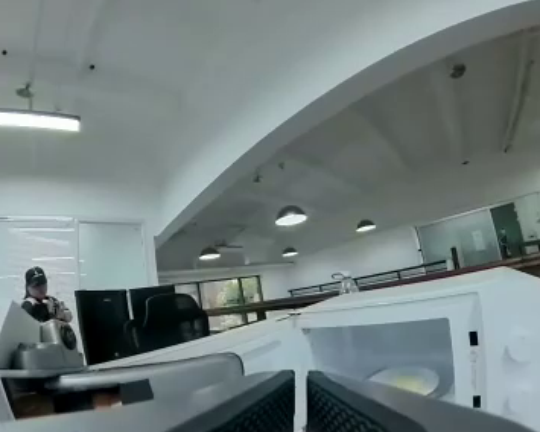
**How far off is point (248, 268) from whoever took this picture?**
About 19.4 ft.

**Give the depth of point (391, 117) relative to the camera.**
About 10.1 ft.

**At what distance from the camera does point (479, 288) appear?**
About 0.7 ft.

**Camera-to-point (414, 373) range?**
About 1.2 ft.

**Give the 3D distance separating point (490, 163) and point (493, 219).**
About 4.0 ft.

**Tell me how far it is between point (414, 373) and point (479, 288).**
About 0.9 ft.

**What distance is point (145, 111) from the camera at?**
About 9.7 ft.

**What's the range from the camera to point (493, 219)?**
About 11.8 ft.

